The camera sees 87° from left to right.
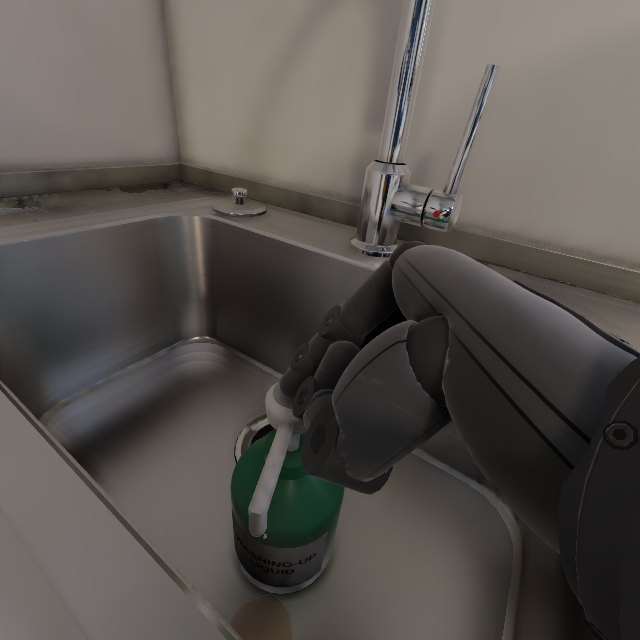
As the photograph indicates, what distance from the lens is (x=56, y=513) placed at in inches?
4.12

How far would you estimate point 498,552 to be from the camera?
0.269 m

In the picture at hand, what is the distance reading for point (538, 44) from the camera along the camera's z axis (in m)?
0.275

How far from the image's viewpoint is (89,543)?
99 millimetres

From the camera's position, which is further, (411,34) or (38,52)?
(38,52)

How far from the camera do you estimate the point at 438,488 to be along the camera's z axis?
0.312 meters

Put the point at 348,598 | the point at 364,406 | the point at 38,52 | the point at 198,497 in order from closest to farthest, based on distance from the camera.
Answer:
1. the point at 364,406
2. the point at 348,598
3. the point at 198,497
4. the point at 38,52

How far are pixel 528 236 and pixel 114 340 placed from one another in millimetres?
458

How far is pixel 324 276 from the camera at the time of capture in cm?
33.8

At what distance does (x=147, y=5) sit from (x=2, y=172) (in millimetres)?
293

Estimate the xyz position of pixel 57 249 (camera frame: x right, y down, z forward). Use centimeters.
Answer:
(-24.5, -6.6, 31.2)

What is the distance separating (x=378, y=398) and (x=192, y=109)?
581 millimetres

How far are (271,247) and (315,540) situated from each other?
272mm

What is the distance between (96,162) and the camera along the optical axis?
465 millimetres

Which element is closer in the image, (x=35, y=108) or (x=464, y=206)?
(x=464, y=206)

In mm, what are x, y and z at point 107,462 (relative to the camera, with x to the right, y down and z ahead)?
(-193, 130, 304)

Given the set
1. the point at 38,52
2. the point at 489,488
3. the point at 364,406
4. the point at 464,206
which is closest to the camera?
the point at 364,406

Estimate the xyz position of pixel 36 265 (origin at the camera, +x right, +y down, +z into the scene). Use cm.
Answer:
(-25.7, -4.9, 30.3)

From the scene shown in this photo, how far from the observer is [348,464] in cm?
9.9

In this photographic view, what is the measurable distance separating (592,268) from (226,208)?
0.385m

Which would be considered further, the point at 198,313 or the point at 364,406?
the point at 198,313

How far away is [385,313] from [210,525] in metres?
0.237

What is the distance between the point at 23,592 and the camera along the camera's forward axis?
8.7 centimetres
